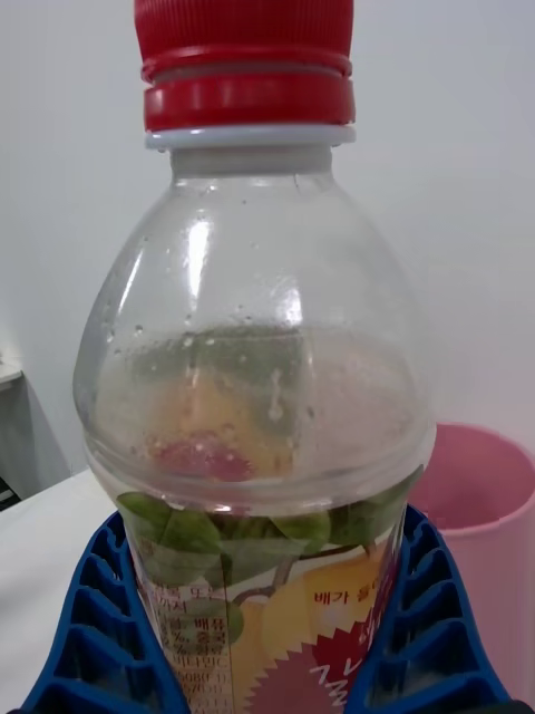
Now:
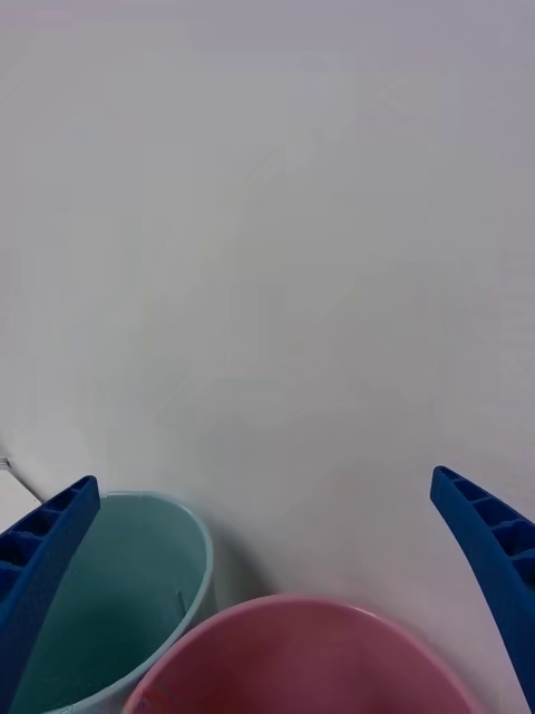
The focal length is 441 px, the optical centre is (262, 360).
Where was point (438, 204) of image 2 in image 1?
[464, 194]
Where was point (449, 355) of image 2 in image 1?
[477, 264]
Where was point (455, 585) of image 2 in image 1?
[496, 397]
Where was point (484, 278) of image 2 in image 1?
[489, 224]
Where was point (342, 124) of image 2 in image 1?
[415, 164]
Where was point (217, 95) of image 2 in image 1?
[346, 156]
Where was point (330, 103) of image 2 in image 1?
[408, 155]
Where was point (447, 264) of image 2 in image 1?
[471, 221]
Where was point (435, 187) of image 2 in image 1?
[462, 187]
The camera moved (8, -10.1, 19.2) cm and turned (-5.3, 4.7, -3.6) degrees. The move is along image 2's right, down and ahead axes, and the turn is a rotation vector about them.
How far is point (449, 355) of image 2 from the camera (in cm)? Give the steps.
In image 1: (477, 264)
Lens distortion: small
Corrected for the turn = (477, 264) rotated by (5.3, -4.7, 3.6) degrees = (445, 237)
Disparity in y = 237 - 355 = -118 px
Pixels from centre = 237 - 360 = -123 px
Depth = (focal length * move down - pixels from centre * move ahead) / disparity = (441 * (-10.1) - (-123) * 19.2) / (-118) = (-4454.1 - (-2361.6)) / (-118) = -2092.5 / (-118) = 17.7 cm
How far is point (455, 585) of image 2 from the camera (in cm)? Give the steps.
In image 1: (496, 397)
Lens distortion: small
Corrected for the turn = (496, 397) rotated by (5.3, -4.7, 3.6) degrees = (449, 368)
Disparity in y = 368 - 585 = -217 px
Pixels from centre = 368 - 360 = 8 px
Depth = (focal length * move down - pixels from centre * move ahead) / disparity = (441 * (-10.1) - 8 * 19.2) / (-217) = (-4454.1 - 153.6) / (-217) = -4607.7 / (-217) = 21.2 cm
